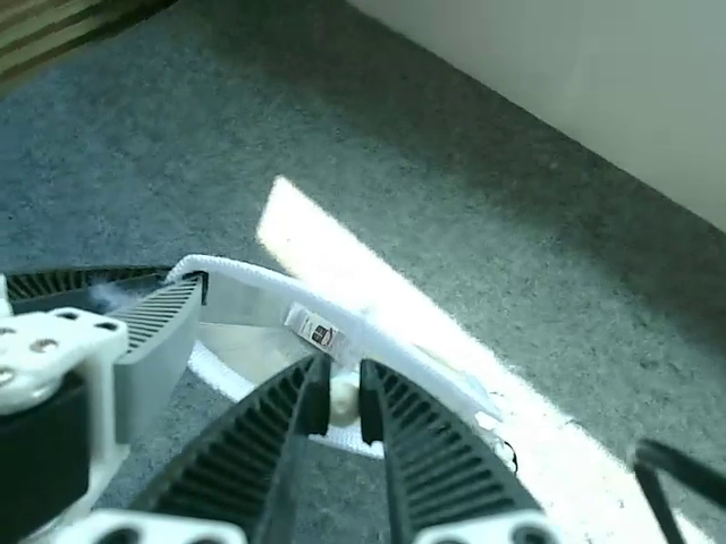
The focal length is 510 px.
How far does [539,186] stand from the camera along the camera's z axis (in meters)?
0.436

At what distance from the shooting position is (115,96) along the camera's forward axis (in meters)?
0.493

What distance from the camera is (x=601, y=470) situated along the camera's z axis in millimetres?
327

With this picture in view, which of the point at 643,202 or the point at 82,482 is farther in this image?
the point at 643,202

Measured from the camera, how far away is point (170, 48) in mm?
526

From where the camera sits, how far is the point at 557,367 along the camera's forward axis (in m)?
0.360

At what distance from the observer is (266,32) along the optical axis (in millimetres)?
536

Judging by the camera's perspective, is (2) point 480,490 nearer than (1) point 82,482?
Yes

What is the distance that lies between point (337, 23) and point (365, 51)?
54 mm

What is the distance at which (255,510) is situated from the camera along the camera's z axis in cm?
8.2

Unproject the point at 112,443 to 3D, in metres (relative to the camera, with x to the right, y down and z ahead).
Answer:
(-0.062, 0.040, 0.121)

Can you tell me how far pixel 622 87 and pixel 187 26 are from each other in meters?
0.432

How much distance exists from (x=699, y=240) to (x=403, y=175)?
243 millimetres

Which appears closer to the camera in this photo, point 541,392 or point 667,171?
point 541,392

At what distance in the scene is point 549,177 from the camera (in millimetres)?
440

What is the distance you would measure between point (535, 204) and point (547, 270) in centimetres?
6.2

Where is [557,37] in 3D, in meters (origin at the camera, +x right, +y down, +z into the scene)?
(0.145, -0.188, 0.411)
